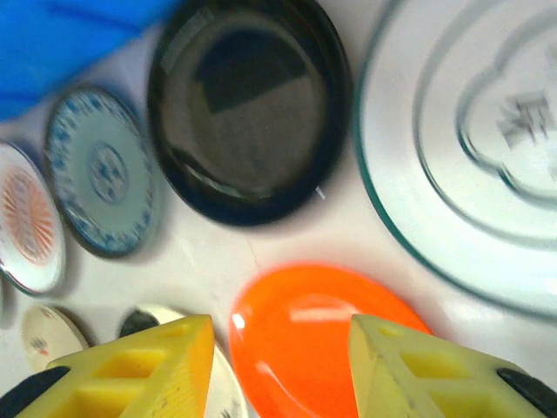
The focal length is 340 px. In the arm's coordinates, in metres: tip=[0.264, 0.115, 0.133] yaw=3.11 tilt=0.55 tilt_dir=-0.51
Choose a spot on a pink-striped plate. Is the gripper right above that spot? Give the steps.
Pink-striped plate: pixel (26, 219)
Spot straight below the gripper: (381, 227)
Error right in the picture ≈ -0.396 m
Error up in the picture ≈ -0.045 m, ignoring height (the point only appears above the landing spot because of the viewpoint)
Picture right, in the arm's axes = (cos(yaw), sin(yaw)) = (cos(3.11), sin(3.11)) = (-1.000, 0.032)
Picture up, in the arm's axes = (-sin(yaw), cos(yaw)) = (-0.032, -1.000)
Move = error right × picture right + error up × picture up = -0.396 × (-1.000, 0.032) + (-0.045) × (-0.032, -1.000) = (0.397, 0.032) m
Goal = tip + move = (0.264, 0.115) + (0.397, 0.032) = (0.661, 0.147) m
Distance to move = √(0.397² + 0.032²) = 0.398 m
Lined up (within 0.02 m)? 0.398 ≥ 0.02, so no
